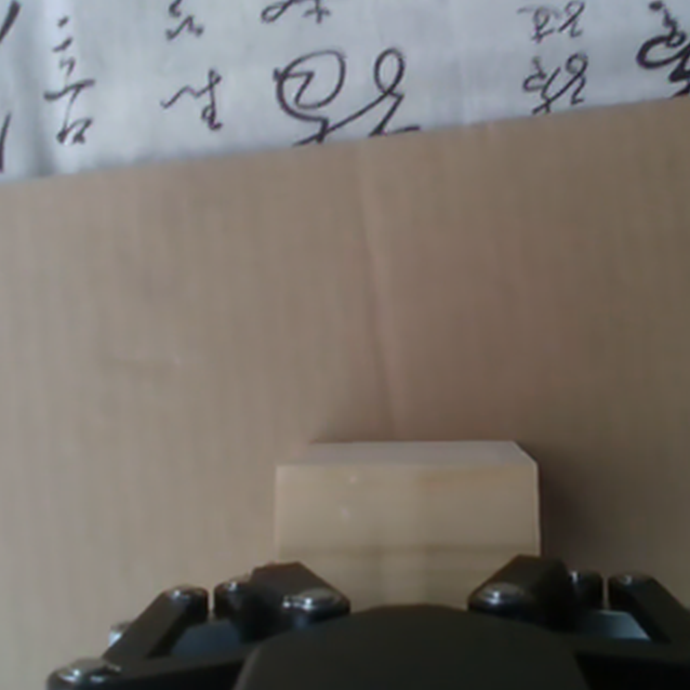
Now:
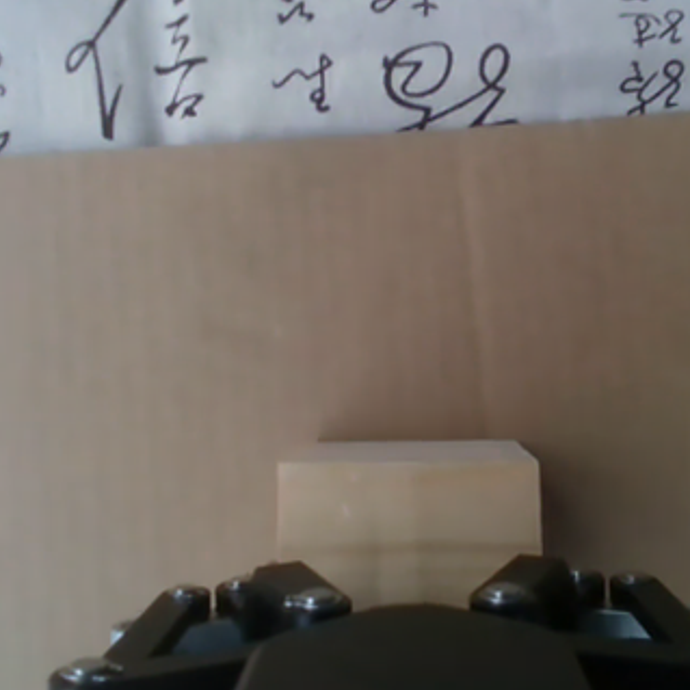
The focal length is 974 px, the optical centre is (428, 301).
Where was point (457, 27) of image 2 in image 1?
[351, 32]
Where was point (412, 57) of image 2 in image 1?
[303, 67]
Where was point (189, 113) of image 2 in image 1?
[78, 139]
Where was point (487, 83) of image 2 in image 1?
[383, 90]
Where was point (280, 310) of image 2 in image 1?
[181, 336]
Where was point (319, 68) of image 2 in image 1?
[208, 84]
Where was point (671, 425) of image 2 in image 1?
[587, 432]
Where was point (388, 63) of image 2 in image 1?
[279, 75]
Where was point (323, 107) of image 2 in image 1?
[215, 124]
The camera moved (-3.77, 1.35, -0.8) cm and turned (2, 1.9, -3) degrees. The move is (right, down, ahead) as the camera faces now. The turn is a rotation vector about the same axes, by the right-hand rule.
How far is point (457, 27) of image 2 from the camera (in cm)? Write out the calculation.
In image 1: (351, 32)
Lens distortion: small
Without the rotation = (351, 32) rotated by (-2, -1.9, 3) degrees = (332, 63)
Shift in x = 332 - 457 = -125 px
Pixels from centre = 332 - 428 = -96 px
Depth = (focal length * move right - pixels from centre * move ahead) / shift = (974 * (-3.77) - (-96) * (-0.8)) / (-125) = (-3671.98 - 76.8) / (-125) = -3748.78 / (-125) = 30.0 cm
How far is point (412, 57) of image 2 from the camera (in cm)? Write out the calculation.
In image 1: (303, 67)
Lens distortion: small
Without the rotation = (303, 67) rotated by (-2, -1.9, 3) degrees = (283, 95)
Shift in x = 283 - 412 = -129 px
Pixels from centre = 283 - 428 = -145 px
Depth = (focal length * move right - pixels from centre * move ahead) / shift = (974 * (-3.77) - (-145) * (-0.8)) / (-129) = (-3671.98 - 116) / (-129) = -3787.98 / (-129) = 29.4 cm
